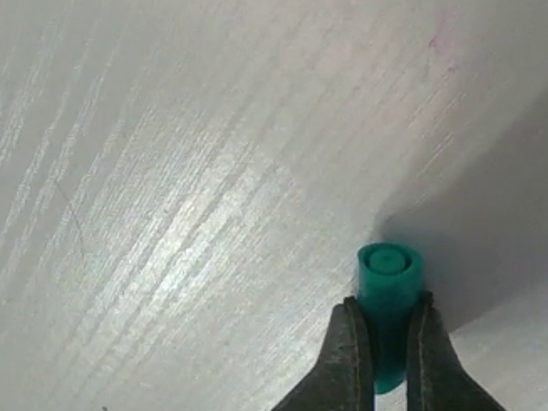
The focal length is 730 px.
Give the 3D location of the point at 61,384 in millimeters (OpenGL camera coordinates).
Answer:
(-58, -50, -213)

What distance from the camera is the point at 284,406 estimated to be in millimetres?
92

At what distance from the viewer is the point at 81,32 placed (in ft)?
0.461

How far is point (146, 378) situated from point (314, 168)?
0.293 feet

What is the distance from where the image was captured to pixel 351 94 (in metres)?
0.124

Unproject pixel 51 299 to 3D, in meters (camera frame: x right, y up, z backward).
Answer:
(-0.054, -0.024, -0.192)

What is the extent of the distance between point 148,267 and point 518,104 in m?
0.094

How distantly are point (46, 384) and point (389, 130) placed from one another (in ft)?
0.460

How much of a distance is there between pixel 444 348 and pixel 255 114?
54mm

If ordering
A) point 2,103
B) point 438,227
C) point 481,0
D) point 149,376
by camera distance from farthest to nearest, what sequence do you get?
point 149,376
point 2,103
point 438,227
point 481,0

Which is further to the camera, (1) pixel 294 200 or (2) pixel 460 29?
(1) pixel 294 200

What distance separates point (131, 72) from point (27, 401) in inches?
5.01

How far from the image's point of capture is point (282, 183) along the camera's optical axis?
0.461ft

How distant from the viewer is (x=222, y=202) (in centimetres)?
14.9

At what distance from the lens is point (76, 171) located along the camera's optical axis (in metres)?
0.162

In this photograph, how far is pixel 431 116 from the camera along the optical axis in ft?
0.392

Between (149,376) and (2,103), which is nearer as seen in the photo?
(2,103)

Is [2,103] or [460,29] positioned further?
[2,103]

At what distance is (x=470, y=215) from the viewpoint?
0.127m

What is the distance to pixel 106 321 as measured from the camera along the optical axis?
0.617 feet

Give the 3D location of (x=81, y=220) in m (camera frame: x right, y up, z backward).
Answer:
(-0.042, -0.004, -0.170)

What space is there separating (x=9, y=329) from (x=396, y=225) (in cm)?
12.1

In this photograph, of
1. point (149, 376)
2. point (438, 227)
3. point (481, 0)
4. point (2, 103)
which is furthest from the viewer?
point (149, 376)
